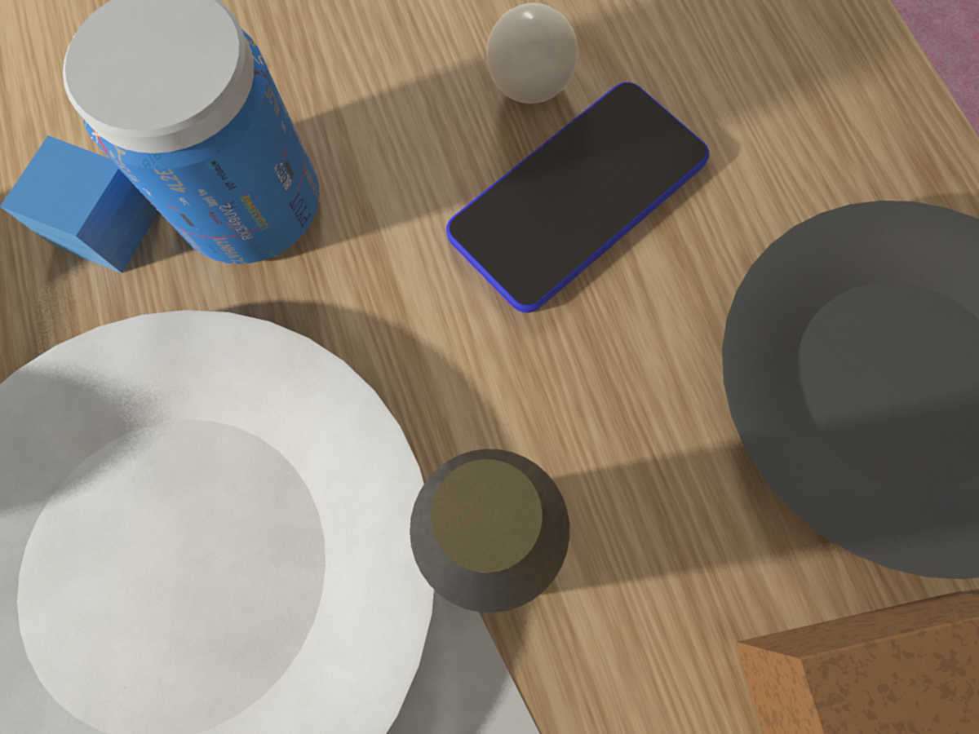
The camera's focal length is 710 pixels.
[request] How far is it from the ball at pixel x=532, y=53 over to the point at x=285, y=13?
1) 4 in 2) 7 in 3) 12 in 4) 2 in
[reply] 2) 7 in
[request] is the camera less than 9 in away from the cube at pixel x=81, y=204
1) Yes 2) No
[reply] 2) No
[request] How far is the ball at pixel x=532, y=53 from me, looking through this camera?
1) 15 in 2) 11 in
[reply] 1) 15 in
[request] What depth would a depth sensor at the camera report for the point at x=285, y=13?
1) 34 in 2) 18 in
[reply] 2) 18 in
[request] Given the jar at pixel x=194, y=124 and the phone at pixel x=576, y=196, return the one closer to the camera.
1) the phone 2) the jar
[reply] 2) the jar
